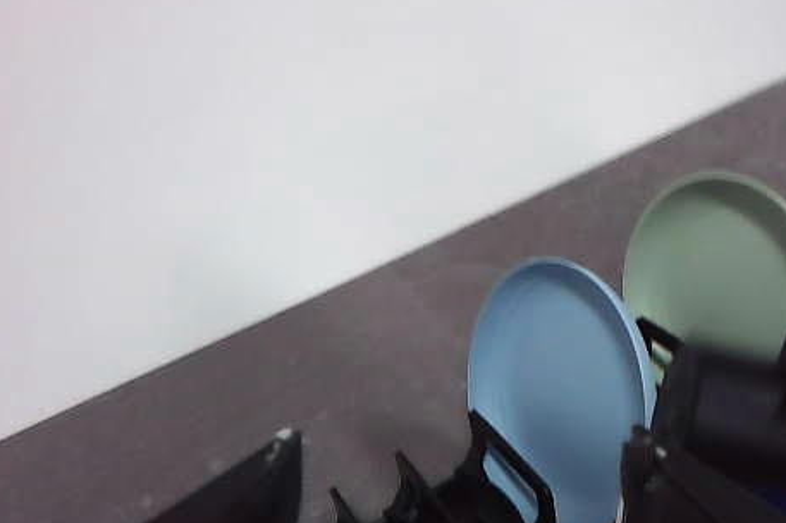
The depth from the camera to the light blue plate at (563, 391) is 0.56 meters.
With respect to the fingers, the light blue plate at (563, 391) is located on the right.
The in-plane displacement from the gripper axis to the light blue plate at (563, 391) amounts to 0.07 meters to the right and 0.19 meters down.
